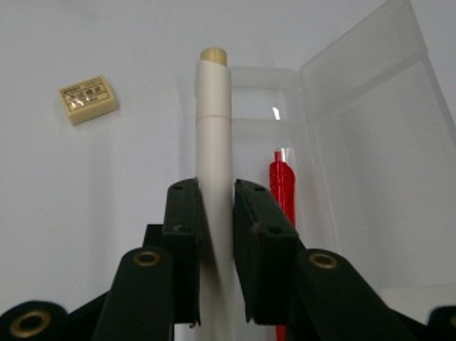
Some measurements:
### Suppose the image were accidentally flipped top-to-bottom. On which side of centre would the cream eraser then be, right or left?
left

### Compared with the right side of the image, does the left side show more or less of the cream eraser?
more

